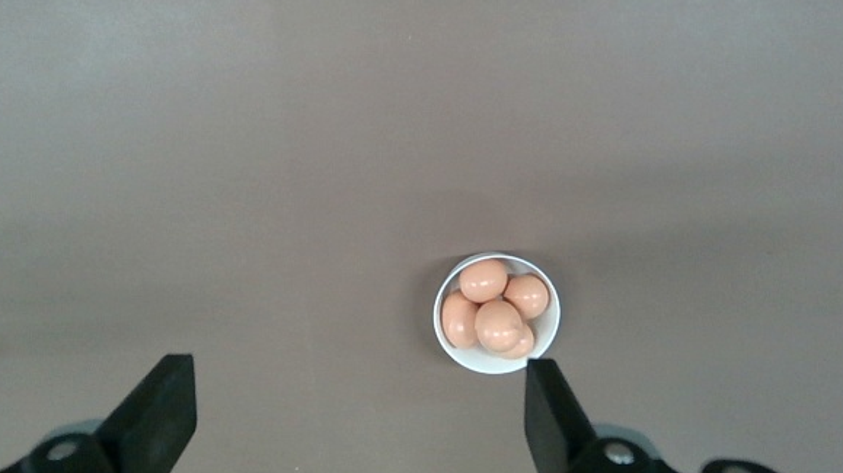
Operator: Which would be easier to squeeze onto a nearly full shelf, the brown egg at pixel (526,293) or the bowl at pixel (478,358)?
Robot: the brown egg
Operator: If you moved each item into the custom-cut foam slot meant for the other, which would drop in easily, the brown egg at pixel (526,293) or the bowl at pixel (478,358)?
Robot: the brown egg
